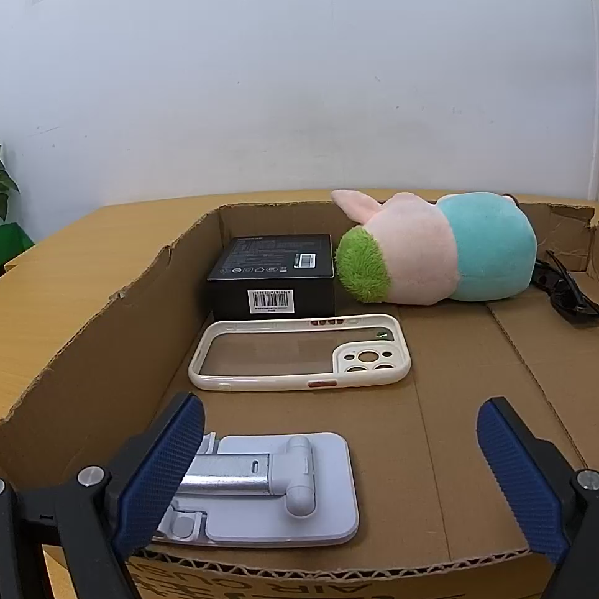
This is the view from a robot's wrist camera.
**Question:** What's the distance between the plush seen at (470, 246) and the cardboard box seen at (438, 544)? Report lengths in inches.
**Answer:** Looks like 8.7 in.

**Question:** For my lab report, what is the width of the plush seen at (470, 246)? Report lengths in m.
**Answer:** It measures about 0.083 m.

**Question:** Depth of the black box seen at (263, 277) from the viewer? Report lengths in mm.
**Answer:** That's 283 mm.

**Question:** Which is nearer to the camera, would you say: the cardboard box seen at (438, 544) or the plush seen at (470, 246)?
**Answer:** That would be the cardboard box.

